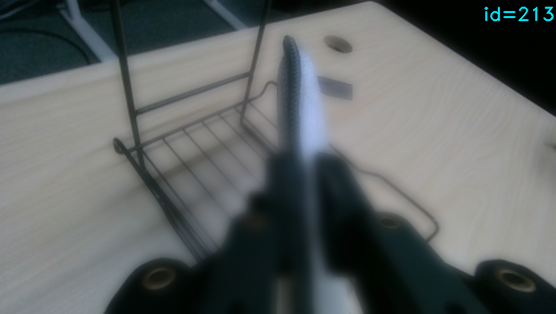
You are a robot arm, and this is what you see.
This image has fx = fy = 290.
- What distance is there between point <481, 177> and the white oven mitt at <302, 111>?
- 12.9 inches
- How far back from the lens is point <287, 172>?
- 3.7 inches
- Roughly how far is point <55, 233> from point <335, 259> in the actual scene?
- 7.7 inches
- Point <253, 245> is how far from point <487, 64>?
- 34.0 inches
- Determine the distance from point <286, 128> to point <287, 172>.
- 1.3 inches
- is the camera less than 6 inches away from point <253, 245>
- Yes
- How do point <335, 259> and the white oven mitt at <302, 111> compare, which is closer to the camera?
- Point <335, 259>
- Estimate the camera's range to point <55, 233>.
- 7.3 inches
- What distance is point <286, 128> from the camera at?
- 4.8 inches
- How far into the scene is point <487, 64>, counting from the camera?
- 27.7 inches
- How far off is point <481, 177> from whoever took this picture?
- 13.6 inches
